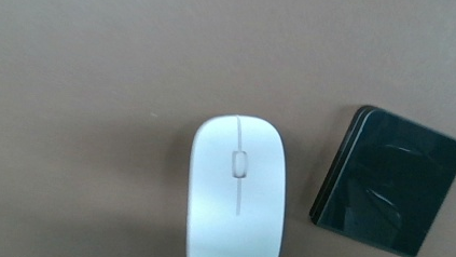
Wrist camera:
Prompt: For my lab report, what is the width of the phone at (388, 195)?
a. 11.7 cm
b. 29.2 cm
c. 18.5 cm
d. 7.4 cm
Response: d.

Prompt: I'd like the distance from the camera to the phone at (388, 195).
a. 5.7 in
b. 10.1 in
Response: b.

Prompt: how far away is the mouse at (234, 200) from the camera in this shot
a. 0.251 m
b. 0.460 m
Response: a.

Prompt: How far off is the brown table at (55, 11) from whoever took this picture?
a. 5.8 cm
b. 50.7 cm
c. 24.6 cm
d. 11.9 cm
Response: c.

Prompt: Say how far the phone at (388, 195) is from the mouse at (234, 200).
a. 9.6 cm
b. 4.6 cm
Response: a.

